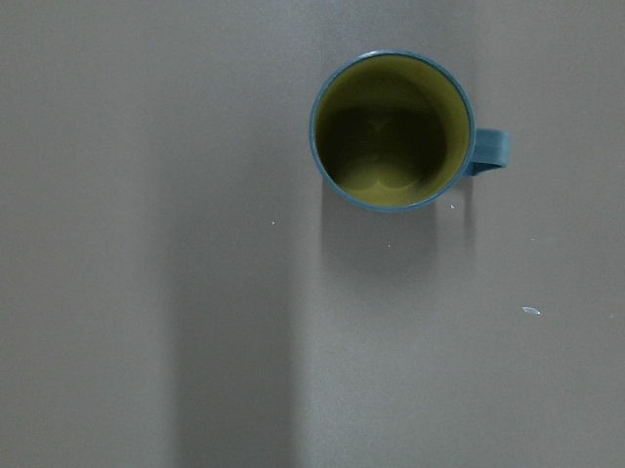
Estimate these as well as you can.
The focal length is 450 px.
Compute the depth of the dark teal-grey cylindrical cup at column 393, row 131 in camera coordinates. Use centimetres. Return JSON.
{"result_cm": 32.1}

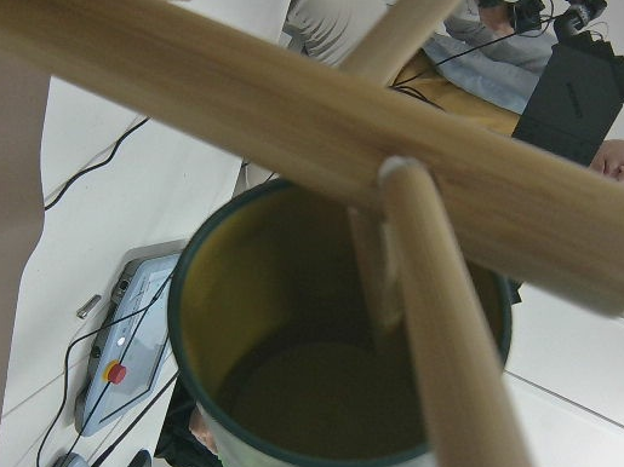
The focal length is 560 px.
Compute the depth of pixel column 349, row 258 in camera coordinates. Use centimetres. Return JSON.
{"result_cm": 16.3}

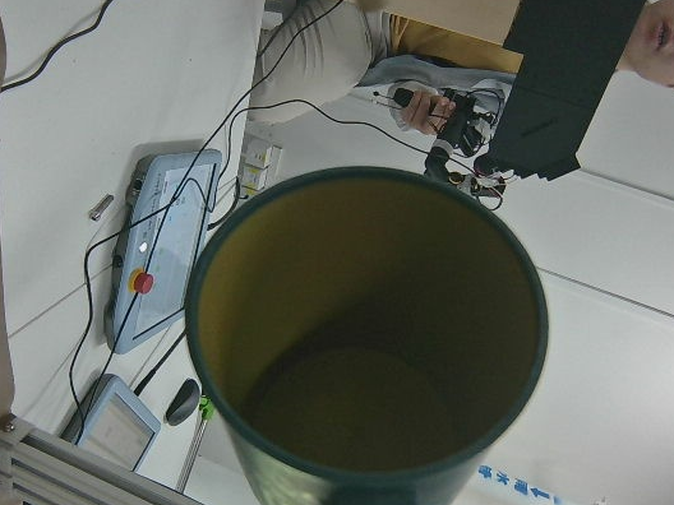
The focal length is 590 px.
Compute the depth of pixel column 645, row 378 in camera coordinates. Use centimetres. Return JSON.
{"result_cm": 242.1}

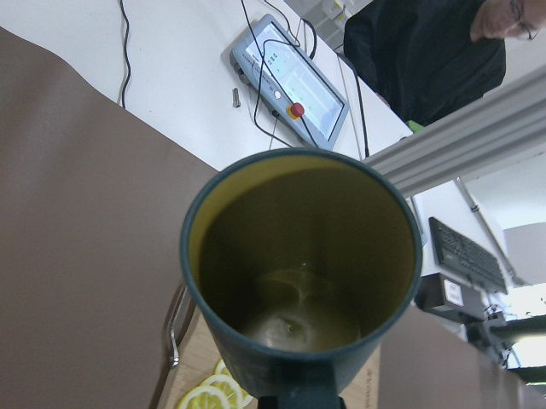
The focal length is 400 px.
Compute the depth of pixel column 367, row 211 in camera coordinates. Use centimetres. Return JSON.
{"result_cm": 14.3}

